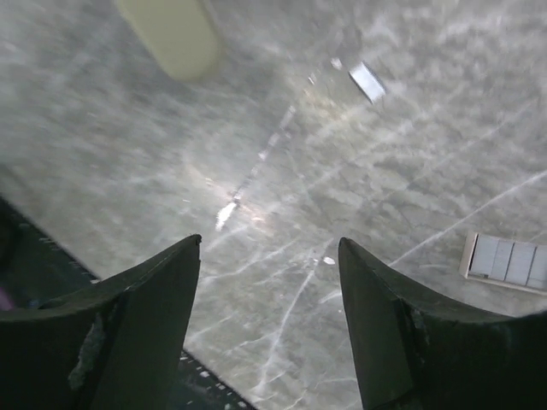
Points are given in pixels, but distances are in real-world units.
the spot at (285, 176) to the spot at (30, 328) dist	20.9 centimeters
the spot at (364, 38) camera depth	23.4 centimeters
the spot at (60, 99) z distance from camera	29.4 centimeters
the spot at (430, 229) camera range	23.1 centimeters
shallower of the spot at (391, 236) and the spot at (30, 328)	The spot at (30, 328)
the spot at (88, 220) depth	29.5 centimeters
